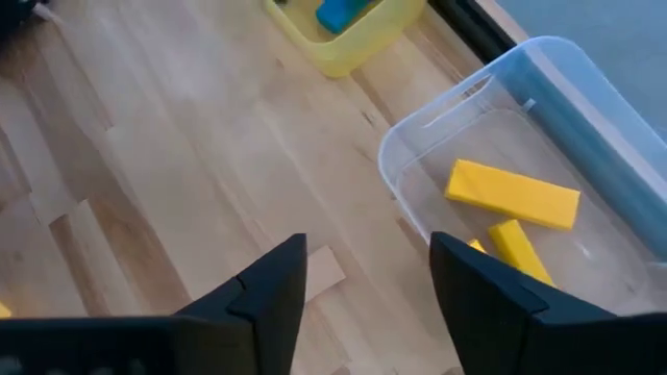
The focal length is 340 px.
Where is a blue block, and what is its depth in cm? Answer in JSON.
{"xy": [329, 16], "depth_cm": 29.9}
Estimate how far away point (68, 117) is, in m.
0.334
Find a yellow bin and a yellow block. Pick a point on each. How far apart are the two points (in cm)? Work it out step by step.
Yellow bin: pixel (337, 52), depth ≈ 25.9 cm
Yellow block: pixel (536, 201), depth ≈ 24.3 cm
Difference in the image plane ≈ 18.4 cm
Depth difference = 25.9 - 24.3 = 1.6 cm
Distance = √(difference in the image plane² + depth difference²) = √(18.4² + 1.6²) = 18.5 cm
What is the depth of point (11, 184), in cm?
32.8
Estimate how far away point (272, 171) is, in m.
0.298
